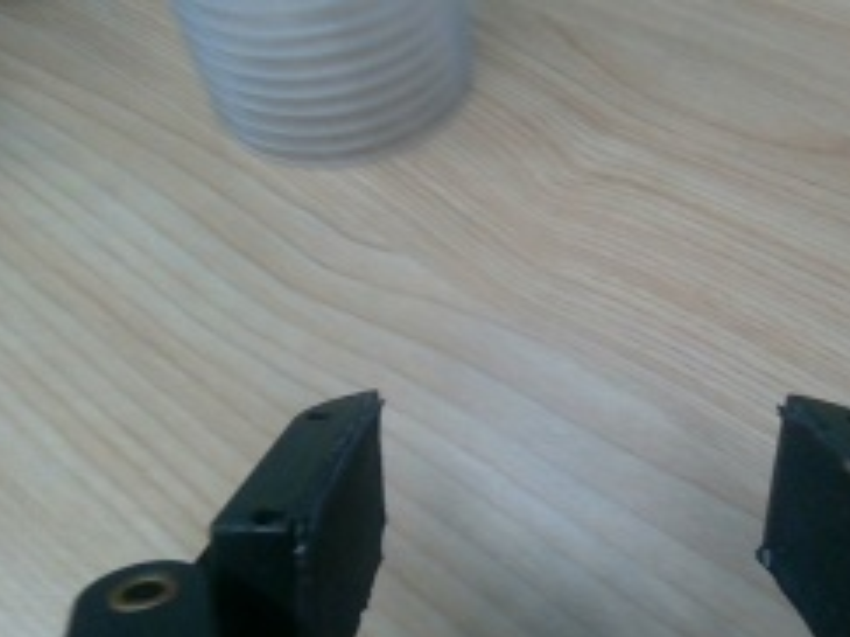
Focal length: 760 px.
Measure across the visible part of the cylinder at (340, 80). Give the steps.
Actual size ≈ 6.5 cm
Endpoints: (204, 80), (470, 80)
Size in pixels = 470 − 204 = 266 px
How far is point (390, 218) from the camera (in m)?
0.179
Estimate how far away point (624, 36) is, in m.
0.216
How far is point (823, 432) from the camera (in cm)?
8.1
